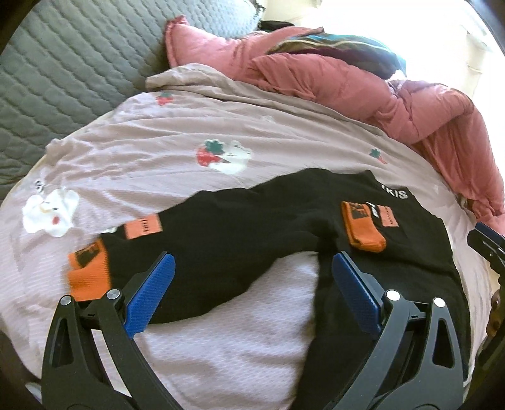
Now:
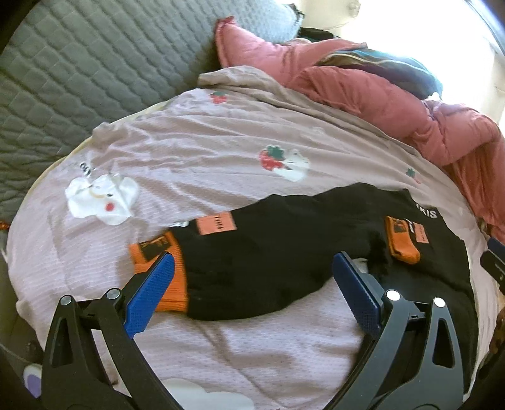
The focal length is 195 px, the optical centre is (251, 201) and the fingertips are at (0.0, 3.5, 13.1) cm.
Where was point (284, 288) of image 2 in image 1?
[208, 290]
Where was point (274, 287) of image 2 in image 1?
[194, 290]
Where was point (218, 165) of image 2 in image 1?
[155, 167]
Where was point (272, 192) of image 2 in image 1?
[203, 188]
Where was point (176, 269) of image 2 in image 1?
[103, 274]
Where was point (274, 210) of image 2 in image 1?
[202, 207]
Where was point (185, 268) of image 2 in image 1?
[109, 274]
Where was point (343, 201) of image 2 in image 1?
[287, 189]
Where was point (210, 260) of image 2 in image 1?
[133, 264]
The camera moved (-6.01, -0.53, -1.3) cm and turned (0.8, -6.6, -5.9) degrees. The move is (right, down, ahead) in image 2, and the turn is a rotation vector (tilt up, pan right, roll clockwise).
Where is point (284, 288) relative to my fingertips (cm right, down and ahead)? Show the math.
In image 1: (208, 290)
Lens distortion: too large to triangulate
Estimated depth ≈ 16.6 cm
Right of the camera ≈ 3.0 cm
Down from the camera ≈ 8.0 cm
Offset = (right, down, depth) − fingertips = (3.0, 8.0, 16.6) − (0.0, 3.5, 13.1) = (3.0, 4.5, 3.5) cm
If I closed now, would that point be between the fingertips? no
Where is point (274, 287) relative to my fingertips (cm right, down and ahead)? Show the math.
In image 1: (194, 290)
Lens distortion: too large to triangulate
Estimated depth ≈ 16.5 cm
Right of the camera ≈ 2.0 cm
Down from the camera ≈ 7.9 cm
Offset = (right, down, depth) − fingertips = (2.0, 7.9, 16.5) − (0.0, 3.5, 13.1) = (2.0, 4.4, 3.4) cm
If I closed now, would that point be between the fingertips? no
